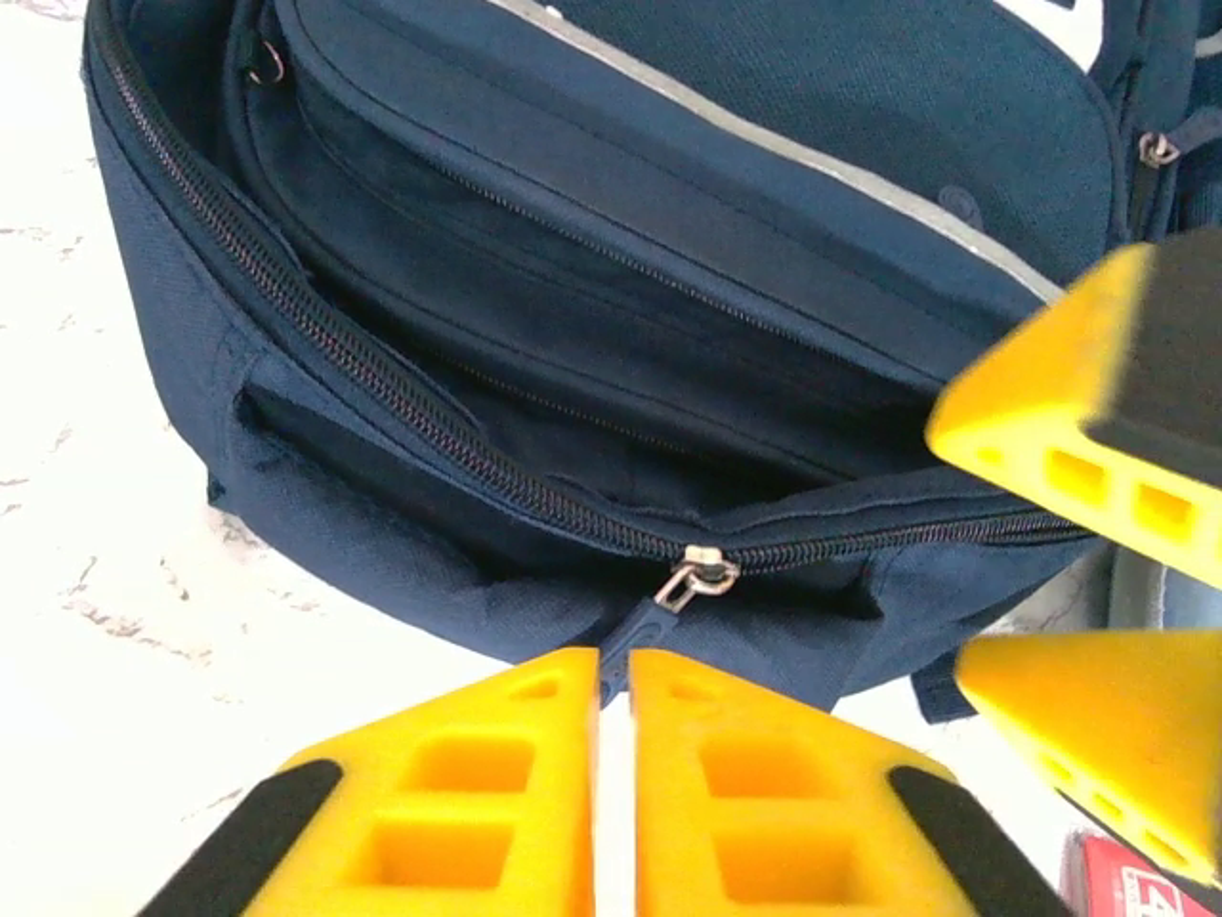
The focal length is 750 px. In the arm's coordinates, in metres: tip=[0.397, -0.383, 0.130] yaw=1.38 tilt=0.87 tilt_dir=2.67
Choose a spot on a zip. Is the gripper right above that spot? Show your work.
Zip: at (298, 306)
Going straight down, the gripper lands at: (483, 688)
Error right in the image ≈ -0.049 m
Error up in the image ≈ 0.065 m
Image right, in the arm's axes = (cos(yaw), sin(yaw)) = (cos(1.38), sin(1.38)) = (0.190, 0.982)
Image up, in the arm's axes = (-sin(yaw), cos(yaw)) = (-0.982, 0.190)
Move = error right × image right + error up × image up = -0.049 × (0.190, 0.982) + 0.065 × (-0.982, 0.190) = (-0.073, -0.036) m
Goal = tip + move = (0.397, -0.383) + (-0.073, -0.036) = (0.324, -0.419) m
Distance to move = √((-0.073)² + (-0.036)²) = 0.081 m
Lined up (within 0.02 m)? 0.081 ≥ 0.02, so no
